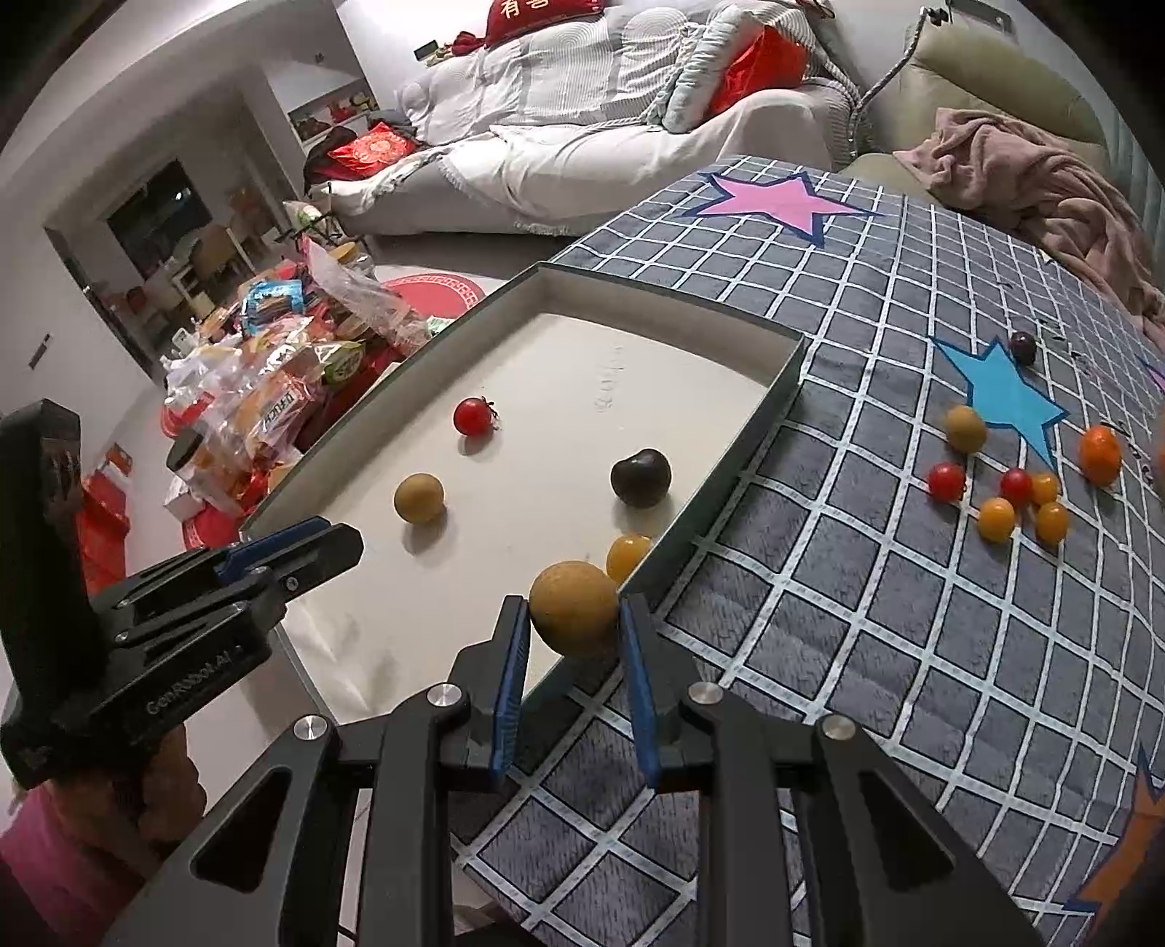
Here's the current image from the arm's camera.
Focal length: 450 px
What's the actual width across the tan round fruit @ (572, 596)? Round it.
0.02 metres

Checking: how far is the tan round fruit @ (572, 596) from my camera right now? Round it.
0.11 metres

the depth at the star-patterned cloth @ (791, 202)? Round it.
0.37 metres

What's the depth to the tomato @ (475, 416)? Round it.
0.24 metres

